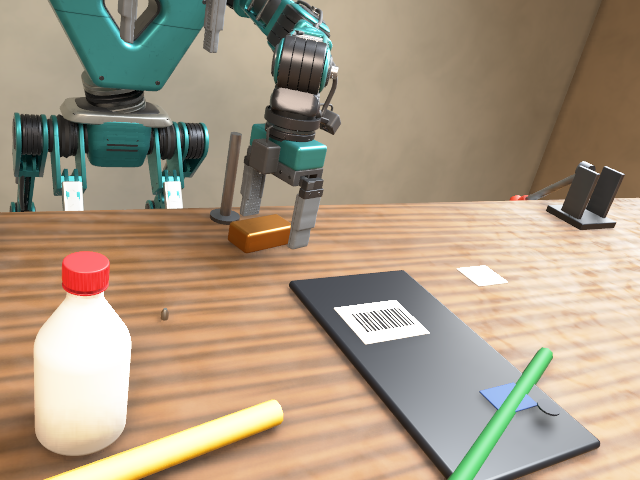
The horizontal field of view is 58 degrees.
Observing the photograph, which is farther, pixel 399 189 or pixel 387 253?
pixel 399 189

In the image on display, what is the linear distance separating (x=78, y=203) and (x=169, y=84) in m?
0.837

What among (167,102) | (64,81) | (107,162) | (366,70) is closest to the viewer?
(107,162)

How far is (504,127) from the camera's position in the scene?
2.685m

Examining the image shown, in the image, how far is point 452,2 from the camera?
222.8 centimetres

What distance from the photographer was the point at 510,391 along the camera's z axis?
0.585m

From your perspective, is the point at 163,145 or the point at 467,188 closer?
the point at 163,145

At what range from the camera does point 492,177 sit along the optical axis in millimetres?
2808

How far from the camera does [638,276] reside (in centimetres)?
97.0

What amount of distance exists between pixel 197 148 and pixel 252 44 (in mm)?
777

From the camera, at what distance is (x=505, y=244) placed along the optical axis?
38.62 inches

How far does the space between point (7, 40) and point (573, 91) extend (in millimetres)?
2373

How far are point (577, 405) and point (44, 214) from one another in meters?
0.681

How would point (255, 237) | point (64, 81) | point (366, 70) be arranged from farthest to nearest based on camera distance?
1. point (366, 70)
2. point (64, 81)
3. point (255, 237)

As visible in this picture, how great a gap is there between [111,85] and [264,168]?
55.2 centimetres

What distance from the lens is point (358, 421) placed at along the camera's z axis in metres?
0.522

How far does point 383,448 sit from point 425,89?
2062 millimetres

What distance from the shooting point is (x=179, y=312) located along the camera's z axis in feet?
2.028

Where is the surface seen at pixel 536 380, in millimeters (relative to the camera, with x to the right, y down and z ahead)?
(231, 150, 616)

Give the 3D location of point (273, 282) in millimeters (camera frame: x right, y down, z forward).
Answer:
(-58, 53, 714)

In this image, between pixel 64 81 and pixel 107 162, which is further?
pixel 64 81

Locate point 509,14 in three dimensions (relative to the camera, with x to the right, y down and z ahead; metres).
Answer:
(0.784, -0.933, 2.387)

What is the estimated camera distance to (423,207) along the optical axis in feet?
3.494
